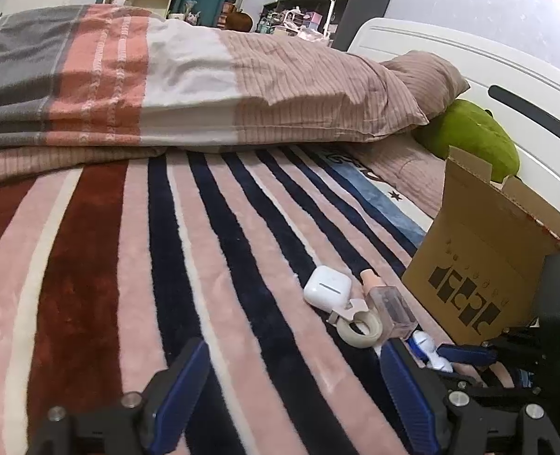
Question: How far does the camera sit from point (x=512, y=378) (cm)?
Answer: 22.0 centimetres

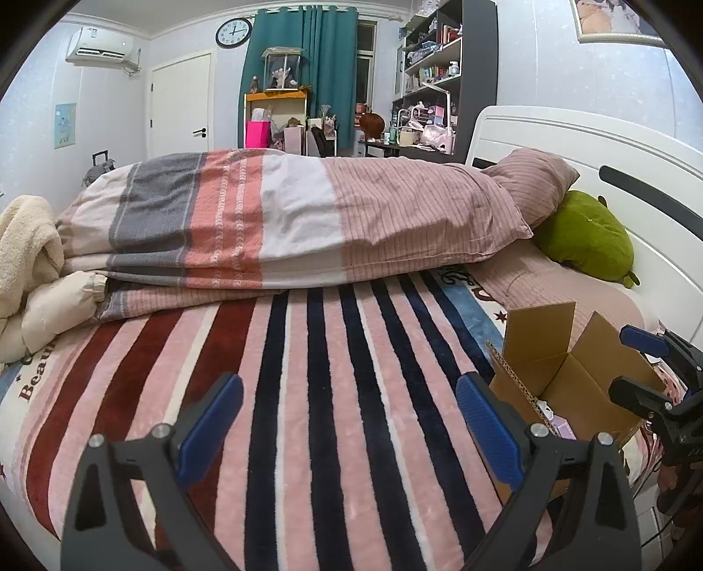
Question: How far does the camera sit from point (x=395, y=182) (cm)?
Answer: 57.1 centimetres

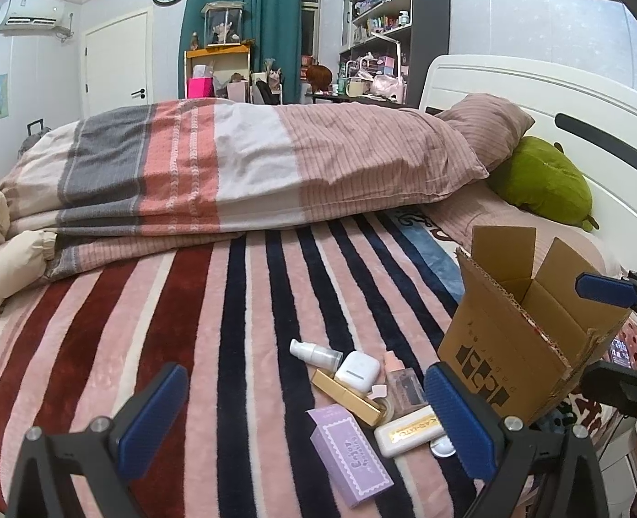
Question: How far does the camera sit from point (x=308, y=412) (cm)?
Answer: 24.3 centimetres

